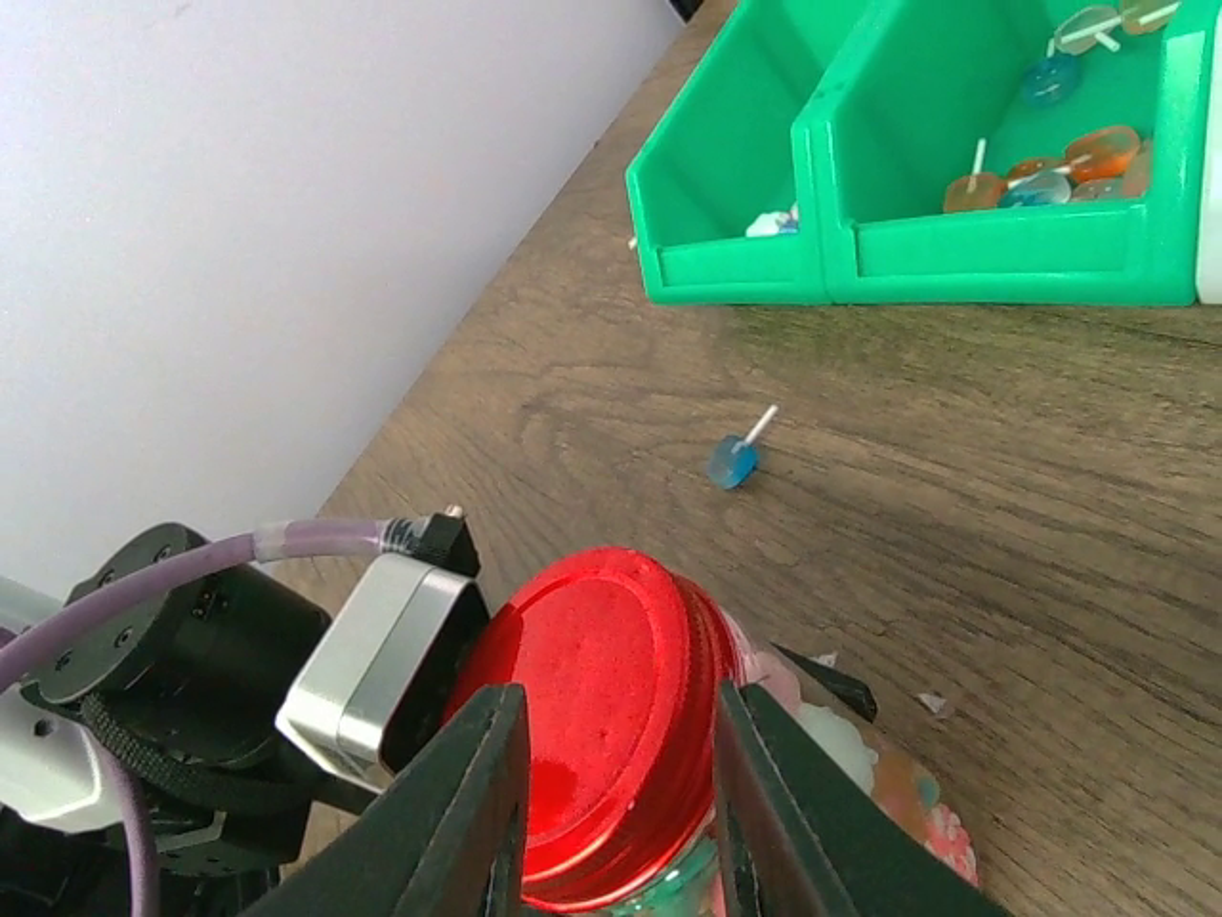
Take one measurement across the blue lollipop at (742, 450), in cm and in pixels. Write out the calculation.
Real span ≈ 3.4 cm
Edges: (712, 481), (767, 426)
Span in pixels = √((767 − 712)² + (481 − 426)²) = 78 px
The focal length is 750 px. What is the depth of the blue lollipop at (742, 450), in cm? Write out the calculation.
Depth = focal length × real span / span in pixels = 750 × 3.4 / 78 = 32.7 cm
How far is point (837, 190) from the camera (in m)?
0.27
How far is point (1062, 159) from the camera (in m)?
0.27
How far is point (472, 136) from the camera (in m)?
0.68
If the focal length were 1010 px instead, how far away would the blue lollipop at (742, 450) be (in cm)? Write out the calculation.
Depth = focal length × real span / span in pixels = 1010 × 3.4 / 78 = 44.0 cm
